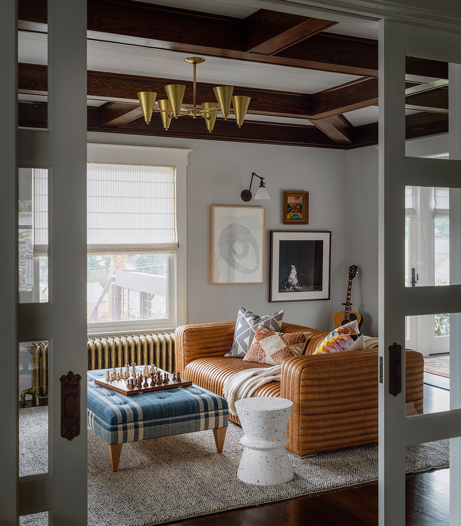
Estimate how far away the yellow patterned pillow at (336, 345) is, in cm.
408.2
